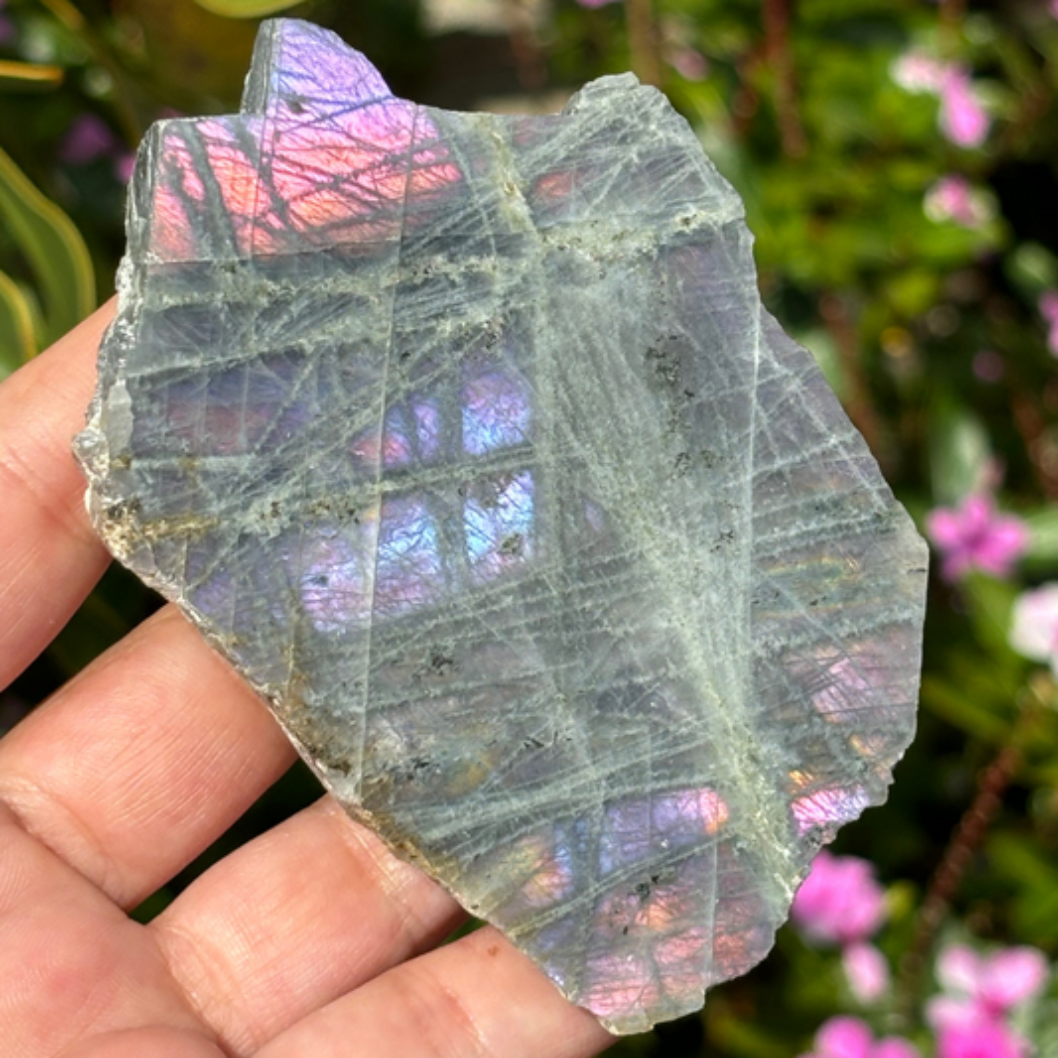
Compute the depth of the labradorite specimen in camera coordinates.
Close to 0.188 m.

